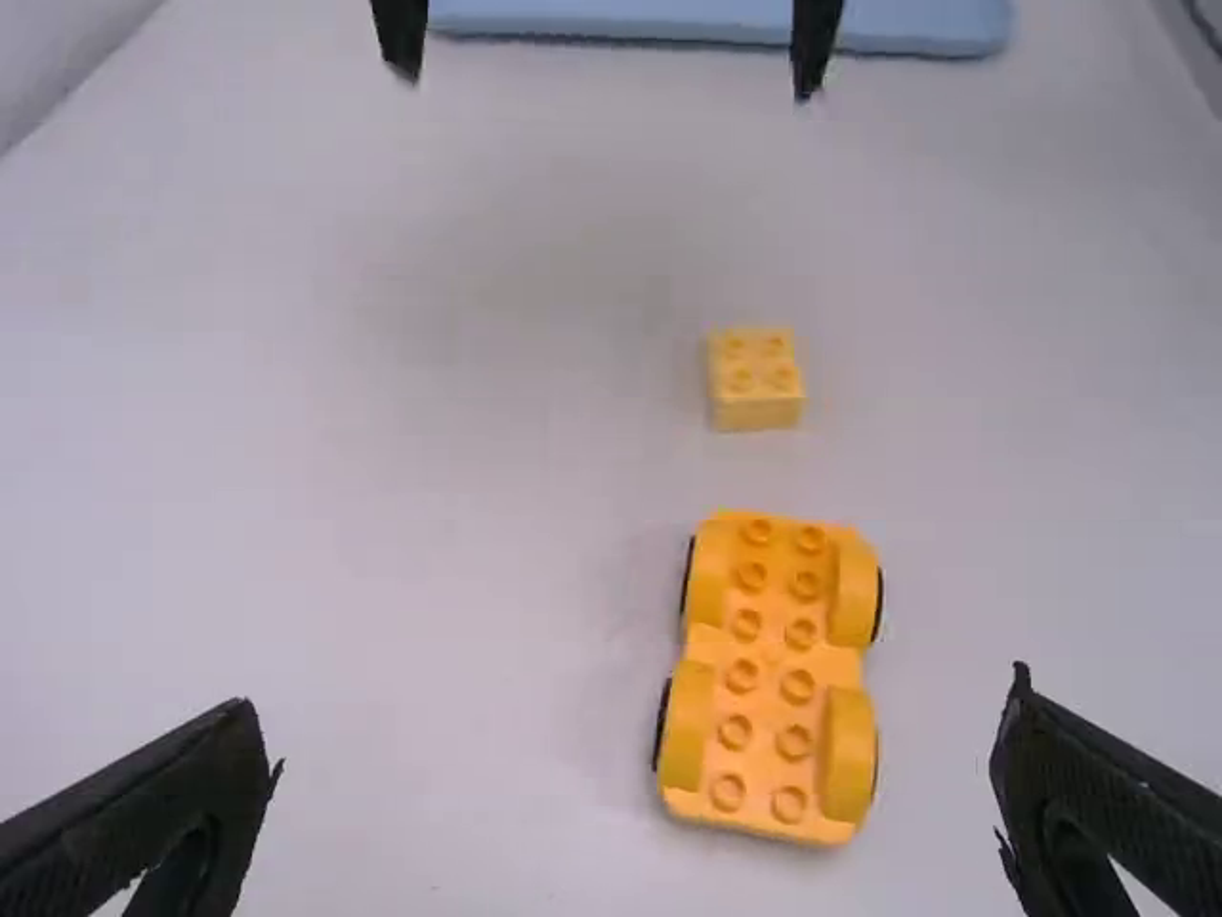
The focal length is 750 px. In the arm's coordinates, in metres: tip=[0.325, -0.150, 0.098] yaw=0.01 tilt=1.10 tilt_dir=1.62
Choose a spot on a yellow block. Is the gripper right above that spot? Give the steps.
Yellow block: pixel (770, 740)
Where the gripper would land: (677, 888)
Error right in the image ≈ 0.027 m
Error up in the image ≈ 0.033 m
Image right, in the arm's axes = (cos(yaw), sin(yaw)) = (cos(0.01), sin(0.01)) = (1.000, 0.010)
Image up, in the arm's axes = (-sin(yaw), cos(yaw)) = (-0.010, 1.000)
Move = error right * image right + error up * image up = 0.027 * (1.000, 0.010) + 0.033 * (-0.010, 1.000) = (0.027, 0.033) m
Target = tip + move = (0.325, -0.150) + (0.027, 0.033) = (0.352, -0.117) m
Distance to move = sqrt(0.027^2 + 0.033^2) = 0.043 m
Lined up (within 0.02 m)? 0.043 >= 0.02, so no
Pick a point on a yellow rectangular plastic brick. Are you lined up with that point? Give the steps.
Yellow rectangular plastic brick: pixel (757, 392)
Where the gripper would land: (677, 888)
Error right in the image ≈ 0.039 m
Error up in the image ≈ 0.161 m
Image right, in the arm's axes = (cos(yaw), sin(yaw)) = (cos(0.01), sin(0.01)) = (1.000, 0.010)
Image up, in the arm's axes = (-sin(yaw), cos(yaw)) = (-0.010, 1.000)
Move = error right * image right + error up * image up = 0.039 * (1.000, 0.010) + 0.161 * (-0.010, 1.000) = (0.037, 0.161) m
Target = tip + move = (0.325, -0.150) + (0.037, 0.161) = (0.362, 0.011) m
Distance to move = sqrt(0.037^2 + 0.161^2) = 0.165 m
Lined up (within 0.02 m)? 0.165 >= 0.02, so no
